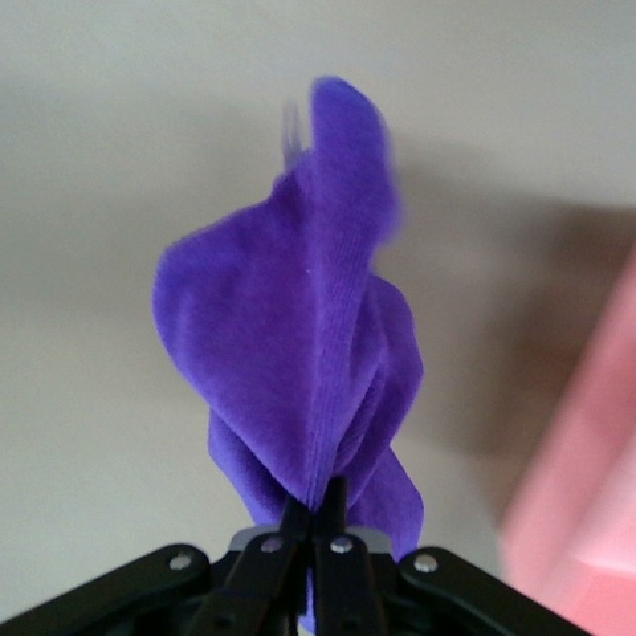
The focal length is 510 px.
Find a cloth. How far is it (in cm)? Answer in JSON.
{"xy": [277, 321], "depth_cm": 16.6}
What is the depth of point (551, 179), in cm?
30.4
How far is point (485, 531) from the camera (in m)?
0.426
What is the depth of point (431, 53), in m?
0.278
